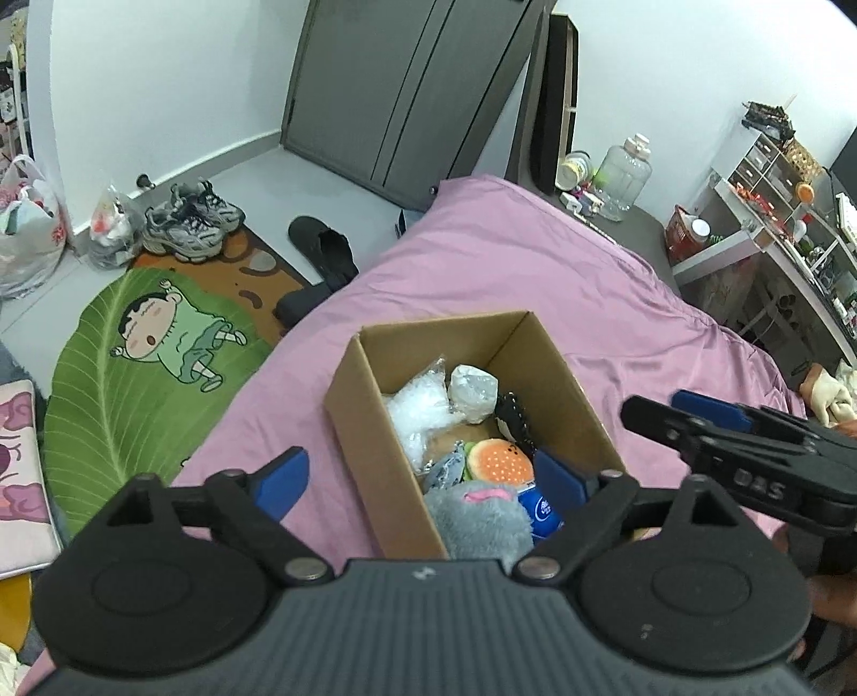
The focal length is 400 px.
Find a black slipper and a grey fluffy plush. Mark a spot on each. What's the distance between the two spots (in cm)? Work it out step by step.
Black slipper: at (322, 245), depth ~ 104.5 cm
Grey fluffy plush: at (492, 528), depth ~ 20.9 cm
Difference in the image plane ~ 51.2 cm
Depth difference = 104.5 - 20.9 = 83.6 cm
Straight-line distance = sqrt(difference in the image plane**2 + depth difference**2) = sqrt(51.2**2 + 83.6**2) = 98.0 cm
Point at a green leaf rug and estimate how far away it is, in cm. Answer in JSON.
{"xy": [159, 354], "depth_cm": 75.4}
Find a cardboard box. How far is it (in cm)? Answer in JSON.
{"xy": [510, 344], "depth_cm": 35.2}
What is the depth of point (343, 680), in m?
0.037
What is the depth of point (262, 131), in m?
1.283
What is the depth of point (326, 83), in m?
1.178
